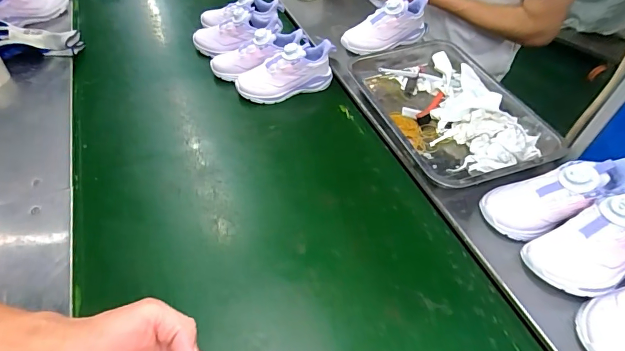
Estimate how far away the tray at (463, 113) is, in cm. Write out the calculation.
Edge pixels: (352, 65), (565, 151)
Physical size ≈ 44.5 cm
Size in pixels = √((565 - 352)² + (151 - 65)²) = 230 px
Focal length ≈ 400 px
Depth = focal length × physical size / size in pixels = 400 × 44.5 / 230 = 77.4 cm
